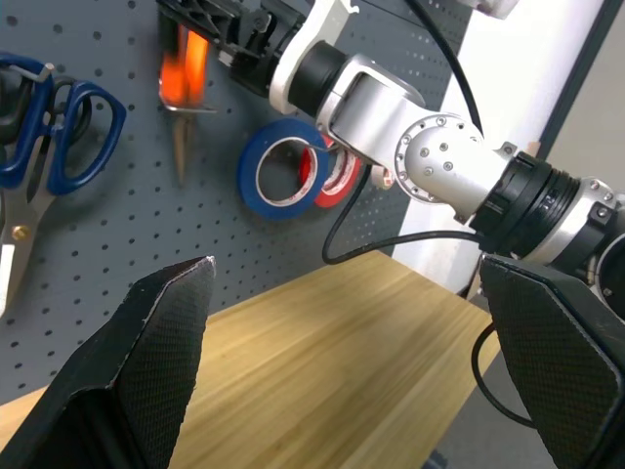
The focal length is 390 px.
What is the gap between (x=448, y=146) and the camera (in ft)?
0.743

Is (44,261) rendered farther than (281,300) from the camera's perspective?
No

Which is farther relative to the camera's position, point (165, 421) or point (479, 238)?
point (479, 238)

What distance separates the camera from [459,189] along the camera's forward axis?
23.0cm

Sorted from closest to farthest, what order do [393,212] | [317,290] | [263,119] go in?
[263,119]
[317,290]
[393,212]

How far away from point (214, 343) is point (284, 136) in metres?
0.245

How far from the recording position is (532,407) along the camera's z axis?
7.8 cm

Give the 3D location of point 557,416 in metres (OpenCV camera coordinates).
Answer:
(0.046, 0.034, 0.071)

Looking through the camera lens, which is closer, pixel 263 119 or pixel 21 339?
pixel 21 339

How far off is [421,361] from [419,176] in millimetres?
335

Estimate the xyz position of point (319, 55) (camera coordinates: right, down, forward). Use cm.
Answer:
(0.6, -11.5, 24.2)

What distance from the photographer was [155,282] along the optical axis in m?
0.078

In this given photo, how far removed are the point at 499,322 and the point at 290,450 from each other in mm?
321

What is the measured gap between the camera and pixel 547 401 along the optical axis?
74 millimetres

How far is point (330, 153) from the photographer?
0.481 meters

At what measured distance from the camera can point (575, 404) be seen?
0.217ft

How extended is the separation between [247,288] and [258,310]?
0.032 meters

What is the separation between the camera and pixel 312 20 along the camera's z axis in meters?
0.235

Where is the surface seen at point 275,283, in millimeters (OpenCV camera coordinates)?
(-49, 68, 558)

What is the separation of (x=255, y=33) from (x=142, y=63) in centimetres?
9.8

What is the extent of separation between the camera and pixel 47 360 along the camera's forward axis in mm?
343

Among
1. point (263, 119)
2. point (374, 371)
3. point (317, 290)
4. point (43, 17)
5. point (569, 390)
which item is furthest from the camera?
point (317, 290)

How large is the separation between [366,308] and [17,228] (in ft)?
1.443
